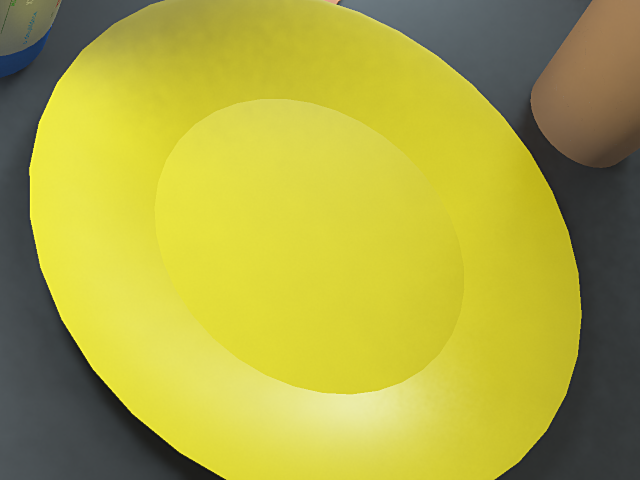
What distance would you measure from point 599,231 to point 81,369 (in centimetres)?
25.8

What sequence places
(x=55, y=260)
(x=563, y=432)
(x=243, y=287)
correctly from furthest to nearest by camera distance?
1. (x=563, y=432)
2. (x=243, y=287)
3. (x=55, y=260)

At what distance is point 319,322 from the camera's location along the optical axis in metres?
0.479

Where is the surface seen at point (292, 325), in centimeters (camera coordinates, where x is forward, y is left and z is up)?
(47.4, 1.1, -3.3)

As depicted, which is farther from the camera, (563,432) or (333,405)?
(563,432)

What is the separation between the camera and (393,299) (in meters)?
0.499

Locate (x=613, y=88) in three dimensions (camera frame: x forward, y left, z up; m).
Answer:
(0.542, -0.129, 0.066)

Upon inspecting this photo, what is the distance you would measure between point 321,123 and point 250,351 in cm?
11.7

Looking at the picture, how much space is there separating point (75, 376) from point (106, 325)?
0.82 inches

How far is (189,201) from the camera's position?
48.3 centimetres

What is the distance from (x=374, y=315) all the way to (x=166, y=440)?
11.1 centimetres

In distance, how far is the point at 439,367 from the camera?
49.0cm

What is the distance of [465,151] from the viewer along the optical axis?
21.52 inches

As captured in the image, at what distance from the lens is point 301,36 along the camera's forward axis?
53.9cm

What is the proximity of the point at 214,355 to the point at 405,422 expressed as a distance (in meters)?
0.077

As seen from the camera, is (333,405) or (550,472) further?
(550,472)

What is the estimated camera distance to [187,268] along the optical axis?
46.7 cm

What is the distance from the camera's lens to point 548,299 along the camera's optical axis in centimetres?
52.1

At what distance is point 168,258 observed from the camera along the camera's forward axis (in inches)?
18.35

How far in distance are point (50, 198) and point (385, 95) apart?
16.7cm

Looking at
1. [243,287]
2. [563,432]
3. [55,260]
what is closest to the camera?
[55,260]

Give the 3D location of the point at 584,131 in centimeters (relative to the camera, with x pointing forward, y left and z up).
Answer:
(56.9, -12.2, 5.0)

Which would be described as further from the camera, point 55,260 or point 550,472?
point 550,472
